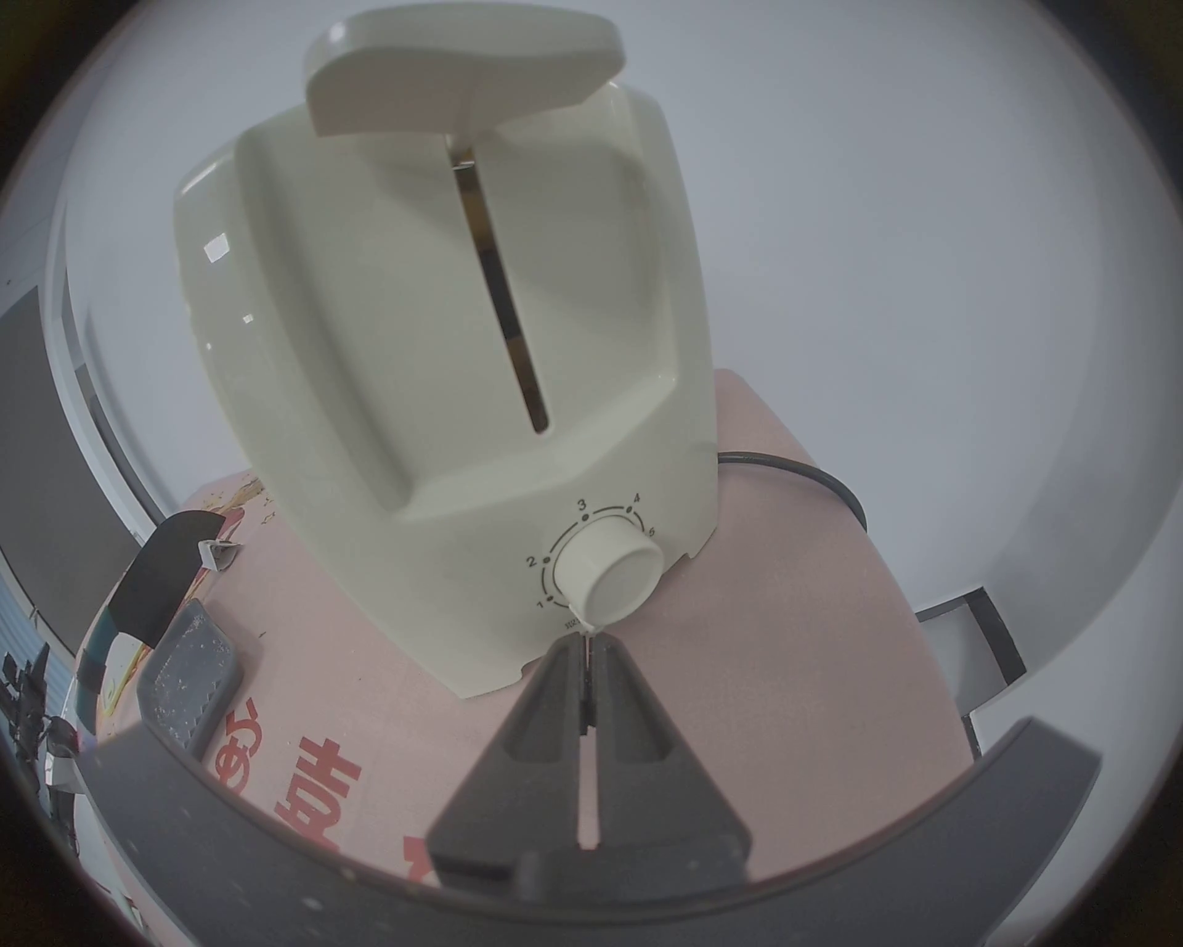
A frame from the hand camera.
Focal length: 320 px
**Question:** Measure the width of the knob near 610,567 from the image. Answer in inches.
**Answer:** 1.1 in

